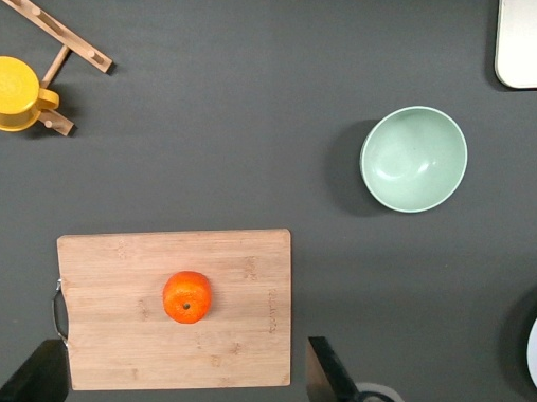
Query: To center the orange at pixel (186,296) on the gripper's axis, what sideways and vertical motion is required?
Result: left 2.5 cm and down 8.3 cm
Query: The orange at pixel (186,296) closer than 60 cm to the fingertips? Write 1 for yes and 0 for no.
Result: 1
